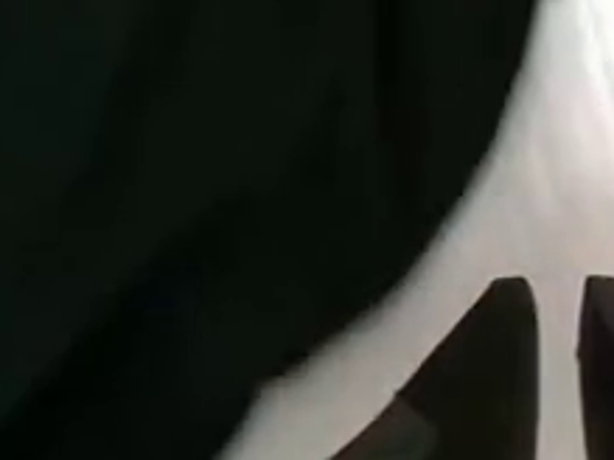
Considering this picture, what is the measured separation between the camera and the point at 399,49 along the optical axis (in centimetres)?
20.0

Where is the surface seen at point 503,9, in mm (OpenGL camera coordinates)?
(43, 48, -193)

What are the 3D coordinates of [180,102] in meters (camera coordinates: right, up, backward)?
(-0.027, 0.029, -0.212)

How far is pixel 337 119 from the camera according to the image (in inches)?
7.99

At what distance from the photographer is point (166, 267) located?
21.1 cm

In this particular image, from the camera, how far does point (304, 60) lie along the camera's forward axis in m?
0.205

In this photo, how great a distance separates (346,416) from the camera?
204 millimetres

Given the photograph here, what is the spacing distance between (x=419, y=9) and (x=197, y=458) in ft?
0.360

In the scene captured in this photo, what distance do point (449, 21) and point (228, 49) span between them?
0.166ft

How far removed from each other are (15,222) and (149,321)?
0.039 m

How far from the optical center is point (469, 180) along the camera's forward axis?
19.6 centimetres

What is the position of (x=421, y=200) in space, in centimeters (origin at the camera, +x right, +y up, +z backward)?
(2.6, 0.7, -19.8)

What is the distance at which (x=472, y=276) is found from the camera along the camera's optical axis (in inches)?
7.73

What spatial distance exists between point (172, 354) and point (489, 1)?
10.5 centimetres

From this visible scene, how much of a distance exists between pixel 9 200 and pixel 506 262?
0.373 ft

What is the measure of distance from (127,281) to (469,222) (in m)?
0.077

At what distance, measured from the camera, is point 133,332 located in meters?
0.213

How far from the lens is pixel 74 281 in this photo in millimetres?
217
